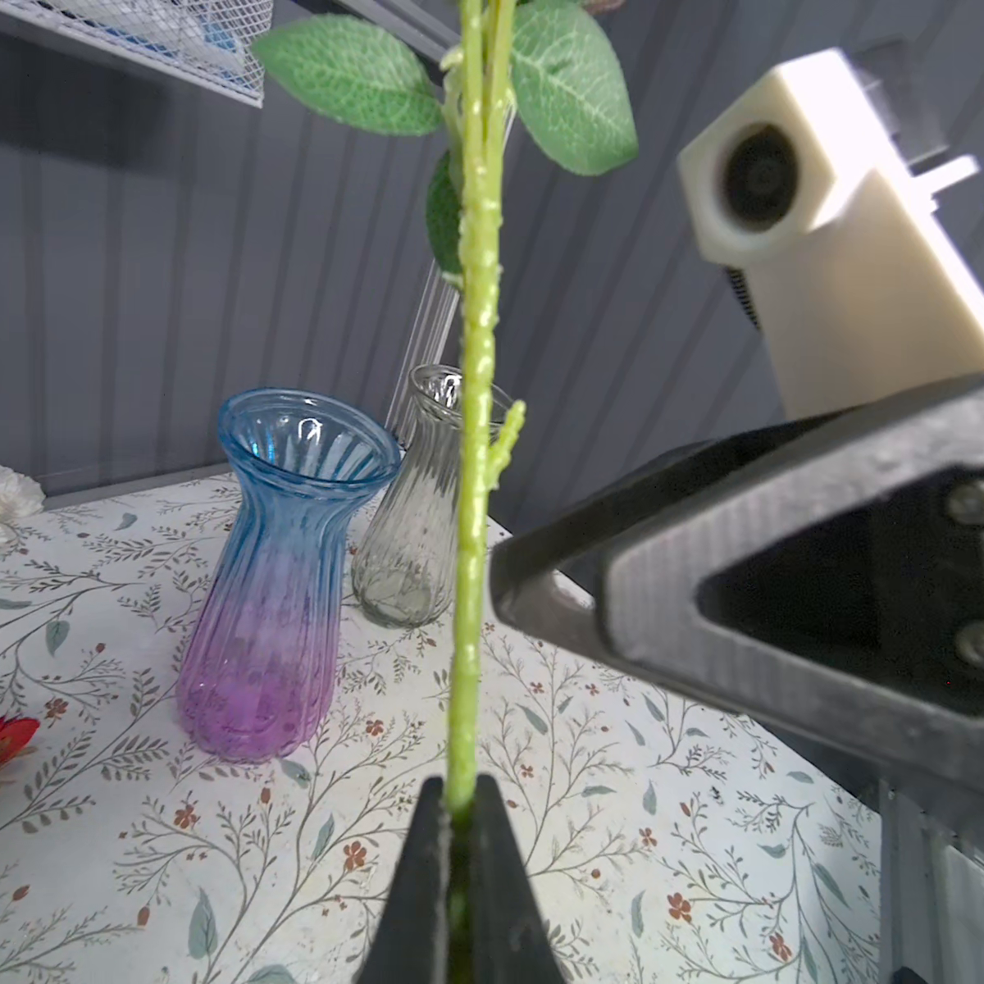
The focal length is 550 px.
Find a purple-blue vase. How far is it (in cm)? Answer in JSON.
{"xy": [310, 453], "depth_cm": 34.4}
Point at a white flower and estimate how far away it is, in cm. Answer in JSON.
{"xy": [4, 494], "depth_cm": 46.8}
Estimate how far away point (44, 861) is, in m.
0.299
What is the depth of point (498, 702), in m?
0.493
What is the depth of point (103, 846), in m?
0.312
